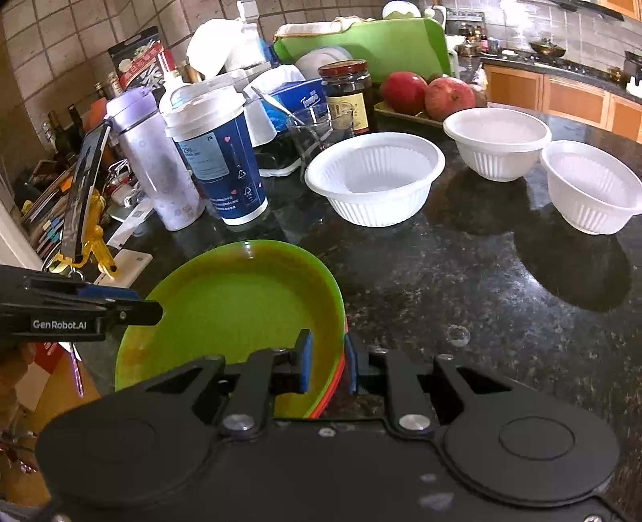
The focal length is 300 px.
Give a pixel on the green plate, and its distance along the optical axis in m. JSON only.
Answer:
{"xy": [241, 305], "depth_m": 0.212}

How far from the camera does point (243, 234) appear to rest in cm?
32.5

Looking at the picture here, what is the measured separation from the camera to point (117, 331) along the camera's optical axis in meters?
0.258

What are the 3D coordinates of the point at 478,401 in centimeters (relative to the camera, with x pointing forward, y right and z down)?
(5.9, 3.5, 3.2)

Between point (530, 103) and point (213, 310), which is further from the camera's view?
point (530, 103)

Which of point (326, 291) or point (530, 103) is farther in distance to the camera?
point (530, 103)

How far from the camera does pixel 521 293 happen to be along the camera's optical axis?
0.645 feet

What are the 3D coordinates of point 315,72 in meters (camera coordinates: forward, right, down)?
(0.489, -0.028, -0.370)

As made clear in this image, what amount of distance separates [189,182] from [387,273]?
0.284 m

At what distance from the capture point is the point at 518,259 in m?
0.219

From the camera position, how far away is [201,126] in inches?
9.46

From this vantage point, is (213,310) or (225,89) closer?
(213,310)

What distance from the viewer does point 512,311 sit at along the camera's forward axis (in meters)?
0.189

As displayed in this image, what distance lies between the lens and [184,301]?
0.739 ft

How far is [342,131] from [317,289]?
23.9 centimetres

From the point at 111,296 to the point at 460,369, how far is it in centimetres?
23.8

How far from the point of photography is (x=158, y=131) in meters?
0.288

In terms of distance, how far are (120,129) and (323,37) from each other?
0.506 m
